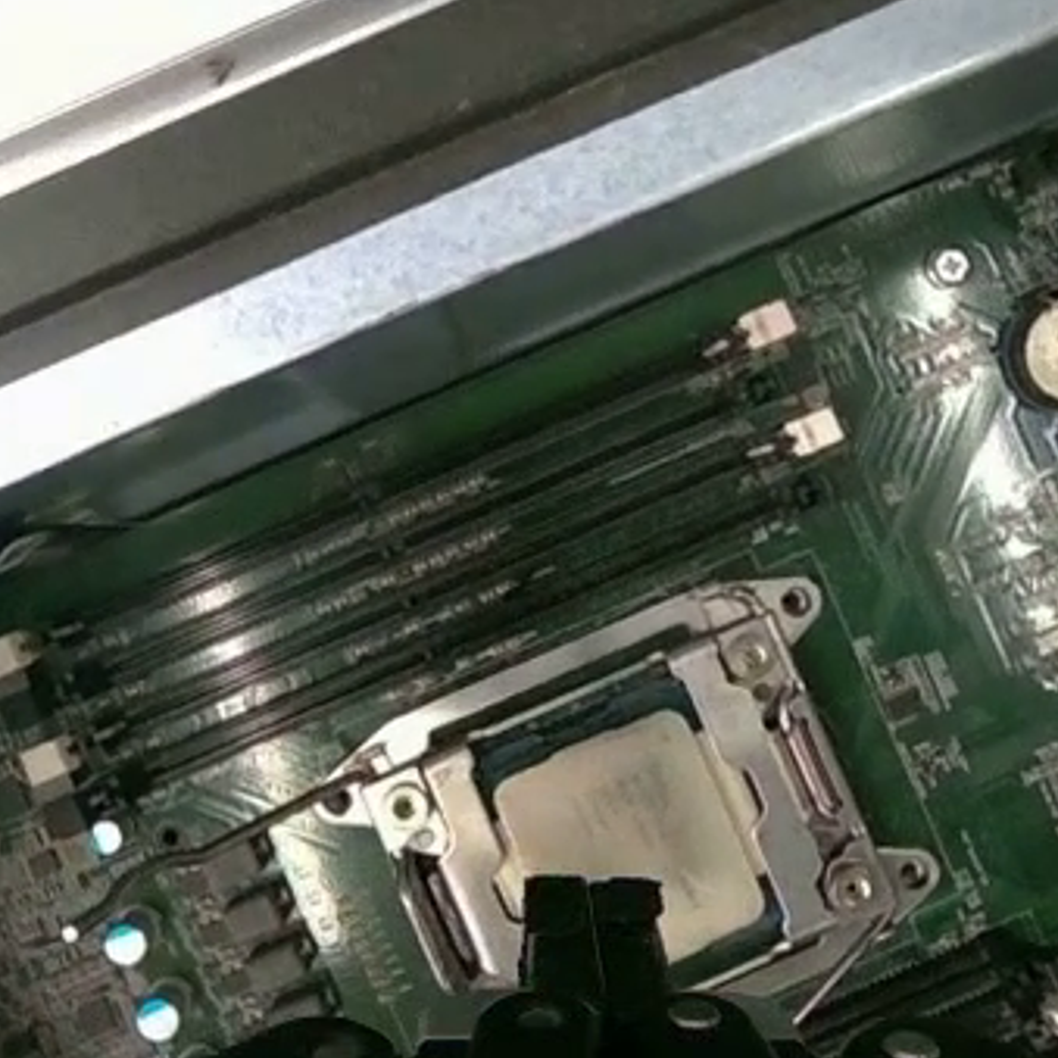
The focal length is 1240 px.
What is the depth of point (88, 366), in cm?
8.6
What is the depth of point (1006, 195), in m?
0.235
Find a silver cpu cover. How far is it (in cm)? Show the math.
Pixel: (660, 747)
Edge pixels: (417, 927), (831, 751)
Span in the image = √((831 − 417)² + (927 − 751)²) = 450 px
Real span ≈ 8.3 cm
Depth = focal length × real span / span in the image = 1240 × 8.3 / 450 = 22.9 cm
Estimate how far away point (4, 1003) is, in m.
0.232
